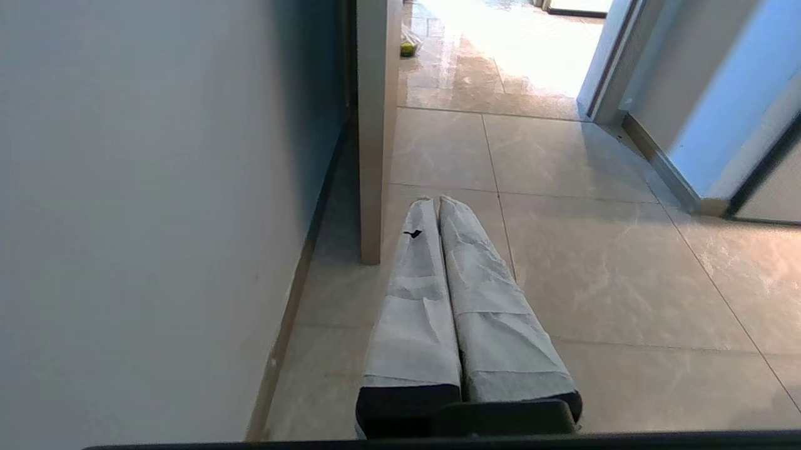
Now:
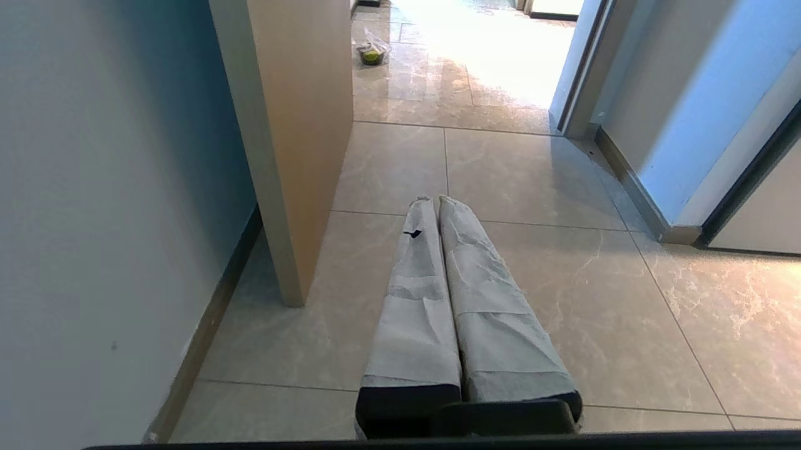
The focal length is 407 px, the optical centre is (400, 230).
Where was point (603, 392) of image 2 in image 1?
[652, 335]
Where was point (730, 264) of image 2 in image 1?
[755, 232]
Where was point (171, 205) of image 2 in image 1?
[285, 163]
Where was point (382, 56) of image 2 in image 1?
[415, 48]
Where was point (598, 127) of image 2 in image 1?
[626, 114]
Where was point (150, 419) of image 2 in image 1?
[270, 347]
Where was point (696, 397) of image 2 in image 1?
[734, 341]
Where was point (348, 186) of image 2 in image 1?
[401, 163]
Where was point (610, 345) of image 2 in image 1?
[654, 298]
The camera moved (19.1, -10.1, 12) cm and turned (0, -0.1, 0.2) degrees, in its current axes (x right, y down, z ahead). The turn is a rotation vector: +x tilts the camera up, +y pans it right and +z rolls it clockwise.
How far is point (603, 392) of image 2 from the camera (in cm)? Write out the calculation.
In image 1: (652, 335)
Lens distortion: small
Without the rotation = (652, 335) rotated by (0, 0.1, -0.2) degrees = (653, 334)
Shift in y = 334 - 392 = -58 px
Pixels from centre = 334 - 230 = 104 px
Depth = (focal length × move down - pixels from centre × move ahead) / shift = (407 × (-10.1) - 104 × 12) / (-58) = (-4110.7 - 1248) / (-58) = -5358.7 / (-58) = 92.4 cm
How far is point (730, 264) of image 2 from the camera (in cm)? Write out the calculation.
In image 1: (755, 232)
Lens distortion: small
Without the rotation = (755, 232) rotated by (0, 0.1, -0.2) degrees = (756, 231)
Shift in y = 231 - 264 = -33 px
Pixels from centre = 231 - 230 = 1 px
Depth = (focal length × move down - pixels from centre × move ahead) / shift = (407 × (-10.1) - 1 × 12) / (-33) = (-4110.7 - 12) / (-33) = -4122.7 / (-33) = 124.9 cm
